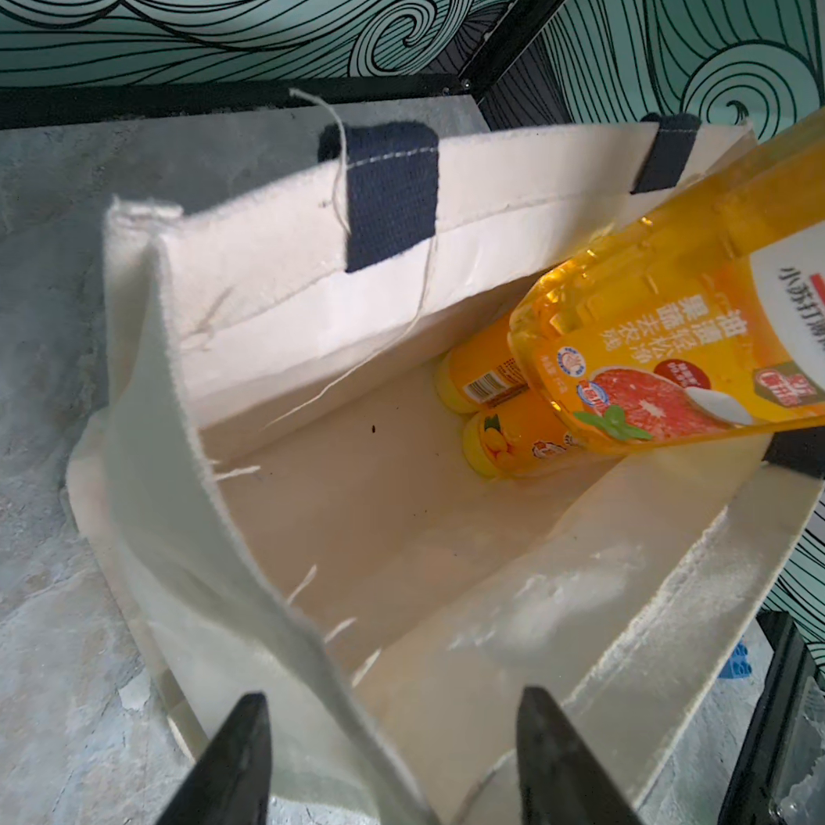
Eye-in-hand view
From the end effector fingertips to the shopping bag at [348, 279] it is 10.4 centimetres.
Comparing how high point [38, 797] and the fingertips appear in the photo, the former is lower.
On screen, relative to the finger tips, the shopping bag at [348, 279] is higher.
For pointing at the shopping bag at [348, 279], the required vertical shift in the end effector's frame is up.
